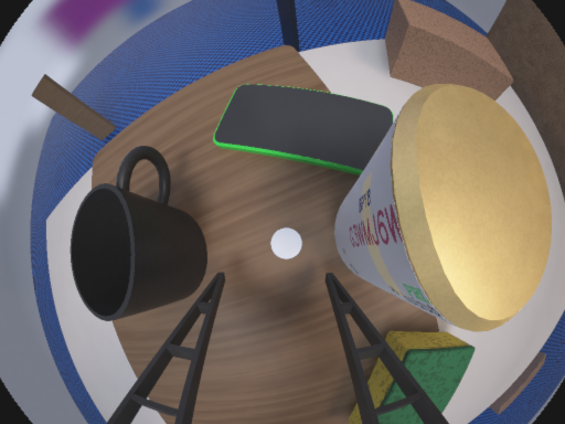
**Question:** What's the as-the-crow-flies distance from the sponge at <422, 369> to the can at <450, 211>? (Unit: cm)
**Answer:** About 11.9 centimeters apart.

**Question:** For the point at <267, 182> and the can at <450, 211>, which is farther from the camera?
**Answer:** The point at <267, 182> is the more distant one.

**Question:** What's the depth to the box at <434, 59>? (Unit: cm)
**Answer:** I'd estimate 11.2 centimeters.

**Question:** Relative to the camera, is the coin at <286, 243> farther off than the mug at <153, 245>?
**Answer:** Yep

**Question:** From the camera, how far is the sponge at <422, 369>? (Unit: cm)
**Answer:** That's 7.7 centimeters.

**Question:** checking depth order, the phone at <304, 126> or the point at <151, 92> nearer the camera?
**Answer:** Pretty sure it's the phone at <304, 126>.

